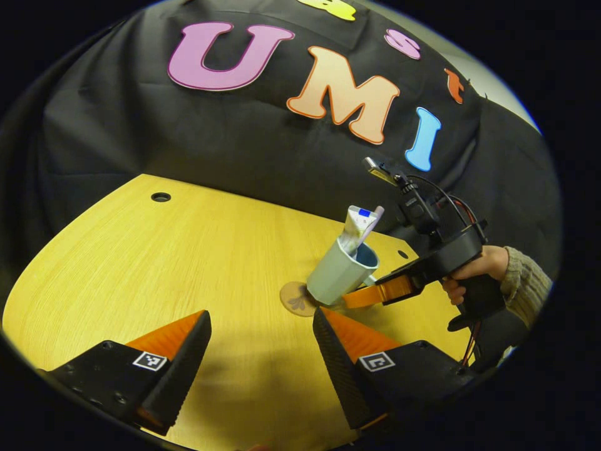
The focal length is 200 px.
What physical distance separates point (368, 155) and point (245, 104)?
0.415m

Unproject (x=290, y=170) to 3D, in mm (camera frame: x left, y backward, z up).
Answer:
(27, -591, 192)

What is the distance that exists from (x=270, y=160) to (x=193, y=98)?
31.3 cm

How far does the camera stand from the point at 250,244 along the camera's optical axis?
1.444ft

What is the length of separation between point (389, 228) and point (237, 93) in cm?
79.6

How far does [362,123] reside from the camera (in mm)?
532

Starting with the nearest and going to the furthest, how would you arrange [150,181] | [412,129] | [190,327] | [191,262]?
[190,327], [191,262], [150,181], [412,129]

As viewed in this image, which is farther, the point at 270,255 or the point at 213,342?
the point at 270,255

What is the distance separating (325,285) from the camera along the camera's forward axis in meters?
0.295

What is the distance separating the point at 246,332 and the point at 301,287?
0.158 meters

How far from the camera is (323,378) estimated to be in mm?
221

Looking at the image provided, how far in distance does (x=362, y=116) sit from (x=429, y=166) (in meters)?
0.374

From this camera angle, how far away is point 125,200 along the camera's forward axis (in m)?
0.354

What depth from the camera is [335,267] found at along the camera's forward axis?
28.1 cm

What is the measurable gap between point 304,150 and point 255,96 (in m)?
0.230

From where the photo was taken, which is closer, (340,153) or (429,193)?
(340,153)

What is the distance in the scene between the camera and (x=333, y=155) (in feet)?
1.913

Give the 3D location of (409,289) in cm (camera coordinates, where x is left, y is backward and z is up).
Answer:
(-14.8, -22.6, -9.2)

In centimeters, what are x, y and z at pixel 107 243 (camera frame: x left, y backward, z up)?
(34.5, -23.5, -3.7)

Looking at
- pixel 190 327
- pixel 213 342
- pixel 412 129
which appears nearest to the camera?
pixel 190 327

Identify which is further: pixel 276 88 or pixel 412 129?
pixel 412 129

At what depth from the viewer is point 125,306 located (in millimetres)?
175

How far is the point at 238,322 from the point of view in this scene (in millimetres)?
262
